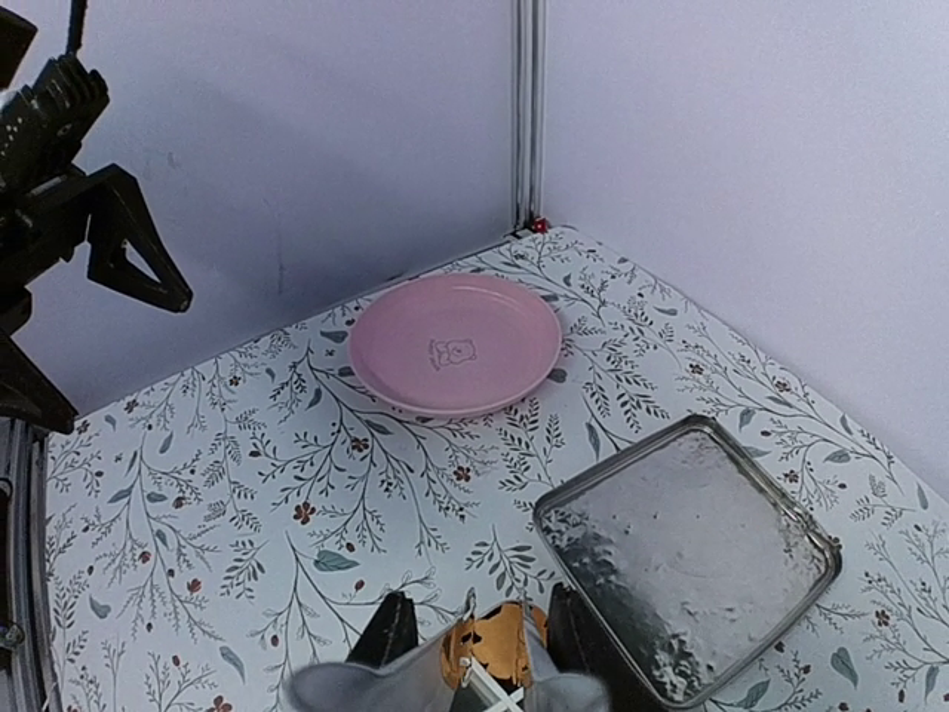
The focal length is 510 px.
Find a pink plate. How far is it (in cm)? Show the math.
Position in the image: (450, 344)
Edges: (350, 346), (559, 346)
Apparent size = 559 − 350 = 209 px
Real size ≈ 19.5 cm
Depth = focal length × real size ÷ apparent size = 510 × 19.5 ÷ 209 = 47.6 cm
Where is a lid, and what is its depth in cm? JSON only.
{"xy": [693, 556], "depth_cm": 31.5}
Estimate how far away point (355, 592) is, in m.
0.310
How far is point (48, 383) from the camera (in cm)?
14.7
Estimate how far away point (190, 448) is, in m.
0.402
